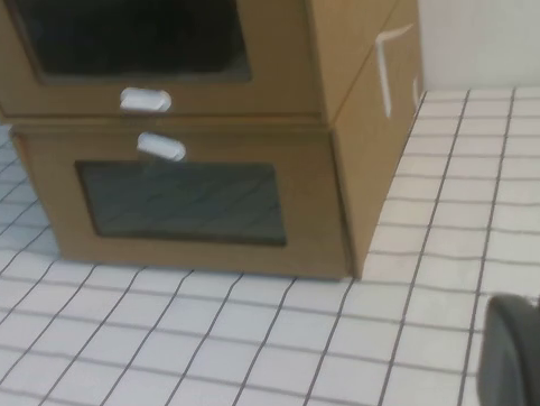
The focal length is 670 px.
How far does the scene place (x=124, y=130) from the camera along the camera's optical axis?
530mm

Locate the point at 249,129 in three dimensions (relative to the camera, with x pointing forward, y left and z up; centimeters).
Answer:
(48.6, 1.5, 5.3)

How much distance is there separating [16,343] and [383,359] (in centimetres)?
30.1

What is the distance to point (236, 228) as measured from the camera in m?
0.55

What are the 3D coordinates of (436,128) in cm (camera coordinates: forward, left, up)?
(72.3, -17.7, 7.9)

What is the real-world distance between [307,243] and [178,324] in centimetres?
12.1

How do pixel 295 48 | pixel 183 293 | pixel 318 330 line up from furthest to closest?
pixel 183 293 → pixel 318 330 → pixel 295 48

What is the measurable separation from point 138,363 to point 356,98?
0.26 meters

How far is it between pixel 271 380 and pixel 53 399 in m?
0.16

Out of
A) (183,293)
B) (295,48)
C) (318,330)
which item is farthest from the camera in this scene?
(183,293)

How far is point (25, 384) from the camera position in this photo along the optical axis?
0.52 m

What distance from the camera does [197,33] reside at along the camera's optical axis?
0.46m

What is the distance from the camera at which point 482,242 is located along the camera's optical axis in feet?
1.80

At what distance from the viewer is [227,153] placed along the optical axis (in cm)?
50.7

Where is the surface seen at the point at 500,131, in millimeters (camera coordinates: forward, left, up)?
(690, -233, 72)

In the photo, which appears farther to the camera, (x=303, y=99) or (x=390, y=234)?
(x=390, y=234)

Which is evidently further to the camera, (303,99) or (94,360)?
(94,360)

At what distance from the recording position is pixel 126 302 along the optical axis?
573 mm

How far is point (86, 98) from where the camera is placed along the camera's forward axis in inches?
20.63

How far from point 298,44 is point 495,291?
0.23 meters

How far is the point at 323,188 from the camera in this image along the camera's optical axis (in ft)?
1.61

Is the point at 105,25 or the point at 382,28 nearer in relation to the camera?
the point at 105,25

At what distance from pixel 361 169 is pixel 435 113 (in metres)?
0.26
